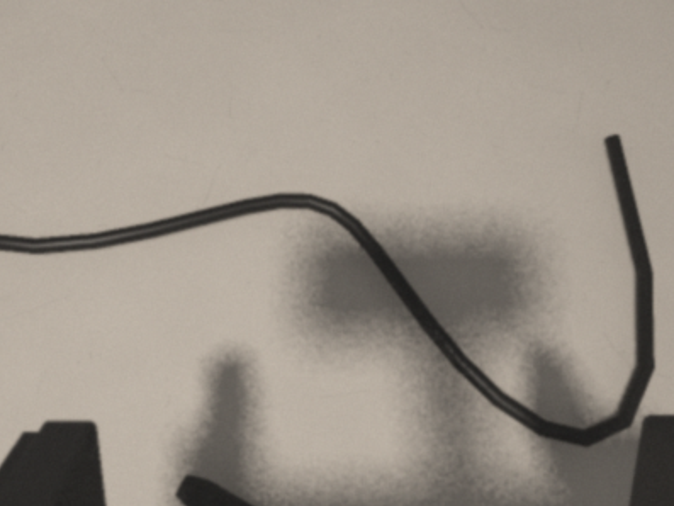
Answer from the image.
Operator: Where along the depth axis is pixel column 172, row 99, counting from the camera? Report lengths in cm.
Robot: about 27.4 centimetres
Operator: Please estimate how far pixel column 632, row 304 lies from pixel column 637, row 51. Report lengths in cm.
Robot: about 11.9 centimetres
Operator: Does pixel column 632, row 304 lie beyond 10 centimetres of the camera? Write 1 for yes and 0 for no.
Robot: 1
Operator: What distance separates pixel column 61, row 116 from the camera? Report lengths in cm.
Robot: about 26.4 centimetres
